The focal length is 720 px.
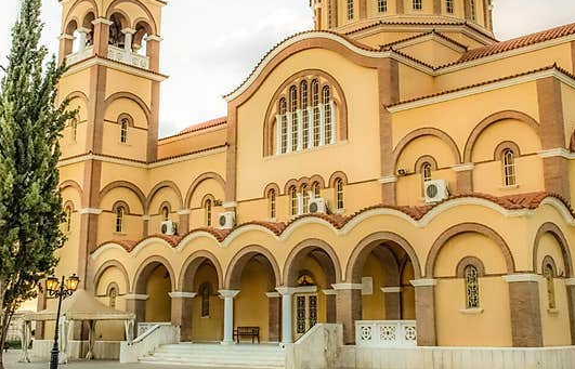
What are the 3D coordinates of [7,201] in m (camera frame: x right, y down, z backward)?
(-5.52, 0.34, -14.11)

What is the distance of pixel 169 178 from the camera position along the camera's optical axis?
107ft

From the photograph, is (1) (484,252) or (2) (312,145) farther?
(2) (312,145)

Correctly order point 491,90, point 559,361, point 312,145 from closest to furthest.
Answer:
point 559,361, point 491,90, point 312,145

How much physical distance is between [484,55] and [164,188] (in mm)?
15233

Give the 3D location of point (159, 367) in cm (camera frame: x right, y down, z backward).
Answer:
(-415, 594, -2326)

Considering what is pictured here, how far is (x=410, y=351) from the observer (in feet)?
67.5

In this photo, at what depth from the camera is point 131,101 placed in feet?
111

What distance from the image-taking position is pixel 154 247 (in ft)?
93.3

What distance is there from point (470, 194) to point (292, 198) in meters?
8.54

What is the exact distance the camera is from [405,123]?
24.6 m

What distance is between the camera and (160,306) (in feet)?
99.0

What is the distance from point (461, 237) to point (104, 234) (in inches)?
674

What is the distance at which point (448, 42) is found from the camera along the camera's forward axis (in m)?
28.4

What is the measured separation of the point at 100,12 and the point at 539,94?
2041 centimetres

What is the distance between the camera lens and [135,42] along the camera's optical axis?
3532cm

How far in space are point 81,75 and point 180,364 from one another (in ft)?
49.8

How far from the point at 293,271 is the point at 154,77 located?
14781mm

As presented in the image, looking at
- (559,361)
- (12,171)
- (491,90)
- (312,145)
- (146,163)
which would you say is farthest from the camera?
(146,163)

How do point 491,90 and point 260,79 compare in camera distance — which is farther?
point 260,79

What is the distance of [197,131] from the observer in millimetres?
35383

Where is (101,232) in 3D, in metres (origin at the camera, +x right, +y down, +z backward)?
(-8.16, 2.09, -31.40)

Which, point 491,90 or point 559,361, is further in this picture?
point 491,90
